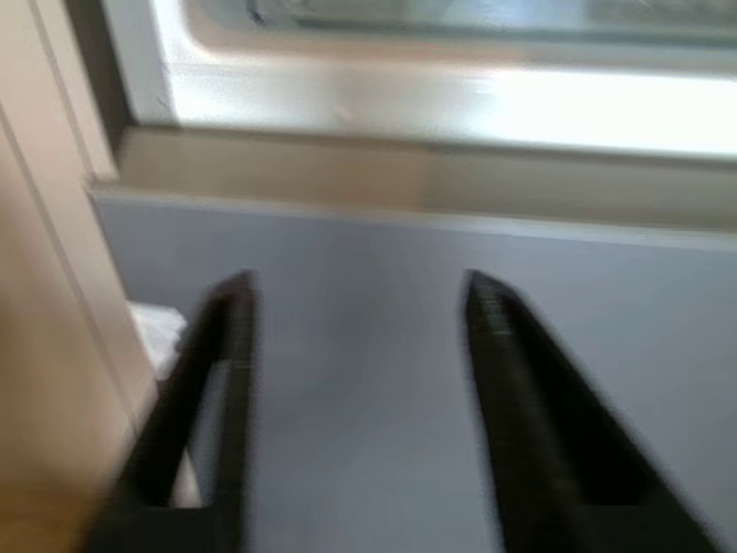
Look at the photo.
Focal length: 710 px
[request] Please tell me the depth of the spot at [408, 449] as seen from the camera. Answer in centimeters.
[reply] 56.7
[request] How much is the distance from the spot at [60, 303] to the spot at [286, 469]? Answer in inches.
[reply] 9.9
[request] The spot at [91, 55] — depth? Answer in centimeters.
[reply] 43.6
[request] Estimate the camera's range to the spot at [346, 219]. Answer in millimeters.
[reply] 388
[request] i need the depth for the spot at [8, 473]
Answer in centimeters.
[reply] 91.8
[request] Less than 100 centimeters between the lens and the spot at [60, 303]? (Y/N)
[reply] Y
